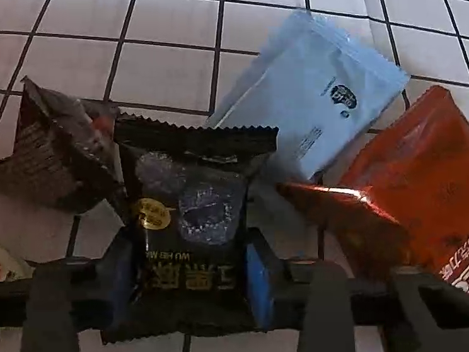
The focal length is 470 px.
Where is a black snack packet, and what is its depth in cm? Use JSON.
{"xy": [185, 176], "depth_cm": 13.9}
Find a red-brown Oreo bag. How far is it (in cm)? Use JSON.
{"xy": [422, 196], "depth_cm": 13.7}
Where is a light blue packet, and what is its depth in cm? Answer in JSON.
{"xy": [318, 85], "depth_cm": 17.4}
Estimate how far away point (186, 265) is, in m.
0.131
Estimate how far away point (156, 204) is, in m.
0.135
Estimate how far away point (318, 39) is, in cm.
18.3
